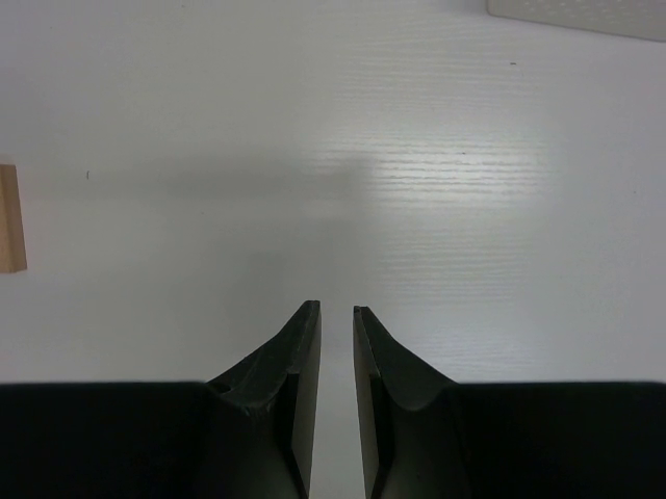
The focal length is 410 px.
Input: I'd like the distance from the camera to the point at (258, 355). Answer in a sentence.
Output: The point at (258, 355) sits about 9.5cm away.
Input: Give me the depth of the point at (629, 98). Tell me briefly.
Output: Estimated at 26.0cm.
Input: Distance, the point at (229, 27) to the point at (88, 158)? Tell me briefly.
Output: Just about 13.0cm.
